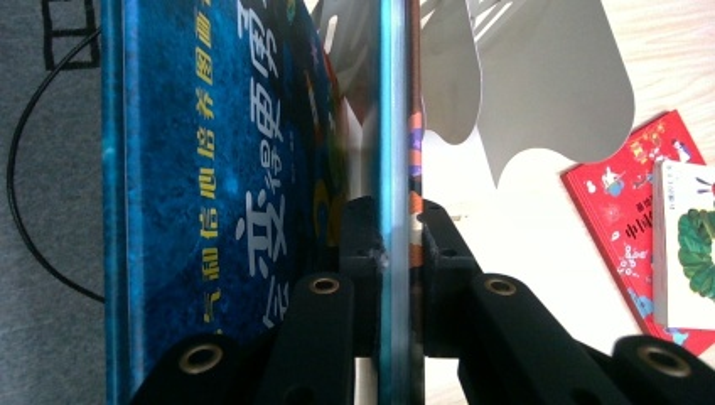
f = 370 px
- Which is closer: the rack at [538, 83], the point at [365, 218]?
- The point at [365, 218].
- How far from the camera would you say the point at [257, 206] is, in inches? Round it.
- 5 inches.
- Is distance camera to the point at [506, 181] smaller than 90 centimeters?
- Yes.
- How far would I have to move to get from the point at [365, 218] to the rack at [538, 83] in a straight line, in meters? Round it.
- 0.26 meters.
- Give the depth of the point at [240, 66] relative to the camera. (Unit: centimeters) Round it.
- 11 centimeters.
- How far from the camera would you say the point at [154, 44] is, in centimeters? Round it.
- 7 centimeters.
